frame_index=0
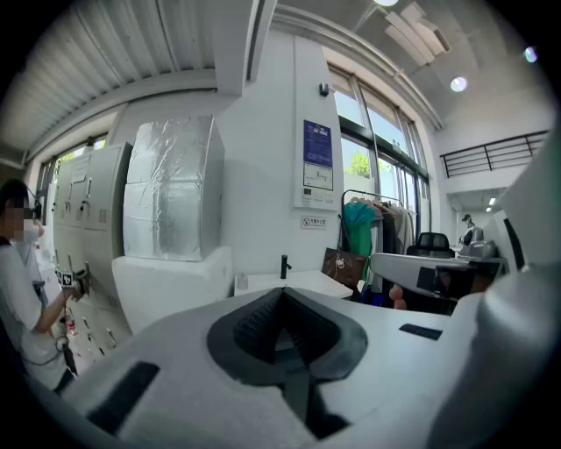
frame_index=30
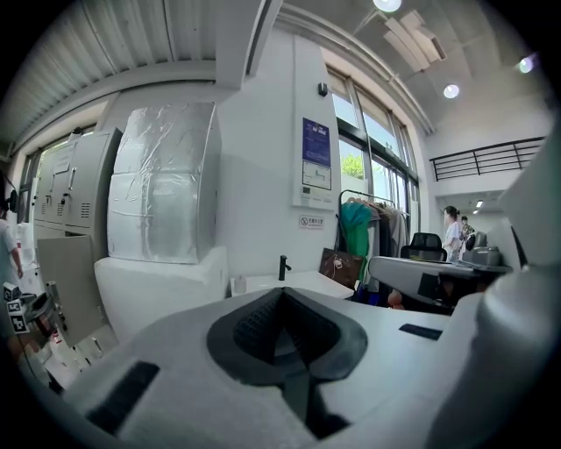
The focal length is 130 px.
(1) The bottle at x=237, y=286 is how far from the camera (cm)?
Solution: About 69 cm
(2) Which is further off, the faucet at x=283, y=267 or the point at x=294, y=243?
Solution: The point at x=294, y=243
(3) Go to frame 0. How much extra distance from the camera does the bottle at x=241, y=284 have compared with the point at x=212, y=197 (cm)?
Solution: About 11 cm
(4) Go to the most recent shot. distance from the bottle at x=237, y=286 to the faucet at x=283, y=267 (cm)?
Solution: About 34 cm
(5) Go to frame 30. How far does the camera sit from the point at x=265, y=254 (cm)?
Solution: About 97 cm
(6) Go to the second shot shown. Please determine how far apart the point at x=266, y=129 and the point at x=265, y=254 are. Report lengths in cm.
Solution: About 104 cm
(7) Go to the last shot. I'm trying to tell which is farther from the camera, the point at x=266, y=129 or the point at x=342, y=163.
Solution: The point at x=342, y=163
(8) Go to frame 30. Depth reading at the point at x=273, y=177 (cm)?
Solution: About 100 cm
